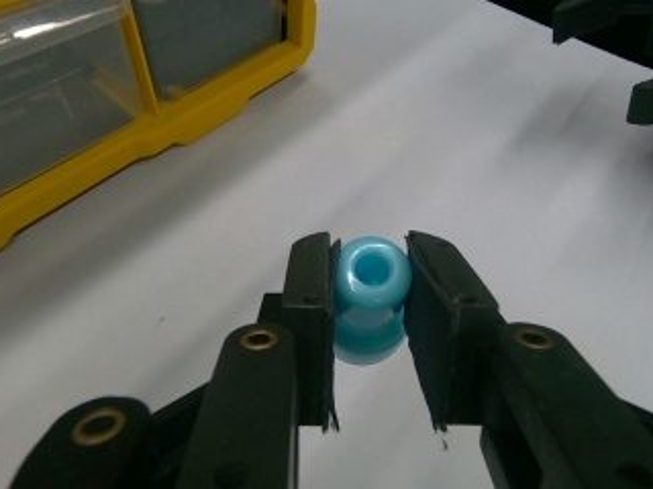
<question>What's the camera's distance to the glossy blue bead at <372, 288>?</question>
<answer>90mm</answer>
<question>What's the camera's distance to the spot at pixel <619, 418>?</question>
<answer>54mm</answer>
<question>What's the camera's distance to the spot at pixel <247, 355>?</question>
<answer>67mm</answer>
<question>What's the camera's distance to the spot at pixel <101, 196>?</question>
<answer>255mm</answer>
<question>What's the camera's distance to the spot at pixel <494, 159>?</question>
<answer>307mm</answer>
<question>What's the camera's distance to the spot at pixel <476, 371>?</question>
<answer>75mm</answer>
